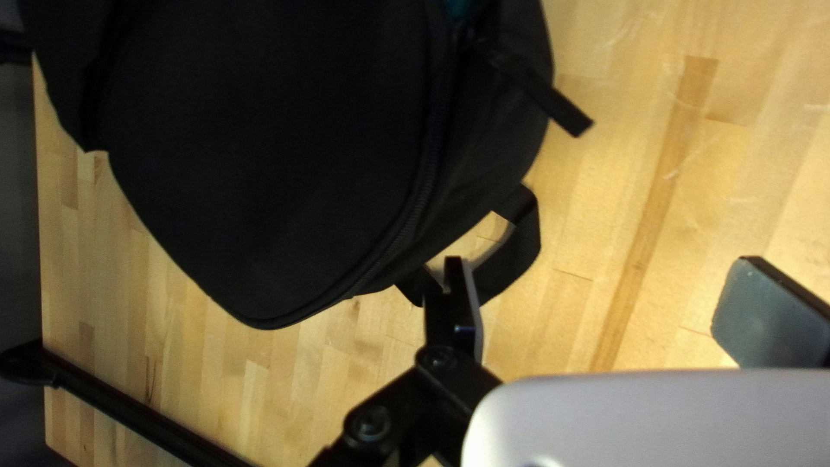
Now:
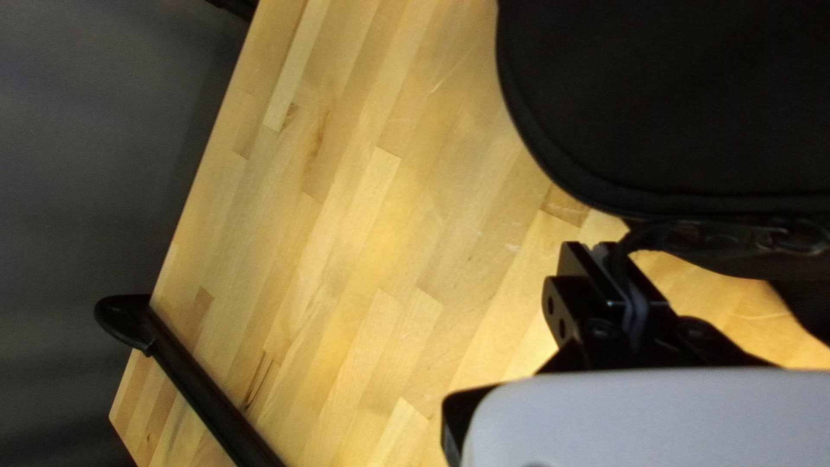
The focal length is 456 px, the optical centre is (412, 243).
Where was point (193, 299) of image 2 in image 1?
[77, 332]
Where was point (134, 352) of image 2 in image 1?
[45, 387]
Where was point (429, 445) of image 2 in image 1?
[274, 384]
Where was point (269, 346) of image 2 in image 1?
[148, 351]
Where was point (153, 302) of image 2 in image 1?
[46, 344]
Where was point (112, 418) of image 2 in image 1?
[49, 443]
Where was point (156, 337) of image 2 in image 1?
[57, 372]
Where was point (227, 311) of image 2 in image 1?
[108, 335]
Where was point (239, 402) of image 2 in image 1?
[142, 399]
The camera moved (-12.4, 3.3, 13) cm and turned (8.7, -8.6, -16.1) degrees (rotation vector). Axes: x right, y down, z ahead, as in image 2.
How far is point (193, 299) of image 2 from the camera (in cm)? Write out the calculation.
Same point in image 1: (77, 332)
Lens distortion: small
Without the rotation = (77, 332) rotated by (-8.7, 8.6, 16.1) degrees = (146, 311)
Disparity in x = 146 − 193 = -47 px
Pixels from centre = 146 − 412 = -266 px
Depth = (focal length × move right − pixels from centre × move ahead) ÷ disparity = (456 × (-12.4) − (-266) × 13) ÷ (-47) = (-5654.4 − (-3458)) ÷ (-47) = -2196.4 ÷ (-47) = 46.7 cm
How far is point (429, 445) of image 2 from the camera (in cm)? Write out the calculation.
Same point in image 1: (274, 384)
Lens distortion: small
Without the rotation = (274, 384) rotated by (-8.7, 8.6, 16.1) degrees = (297, 420)
Disparity in x = 297 − 429 = -132 px
Pixels from centre = 297 − 412 = -115 px
Depth = (focal length × move right − pixels from centre × move ahead) ÷ disparity = (456 × (-12.4) − (-115) × 13) ÷ (-132) = (-5654.4 − (-1495)) ÷ (-132) = -4159.4 ÷ (-132) = 31.5 cm
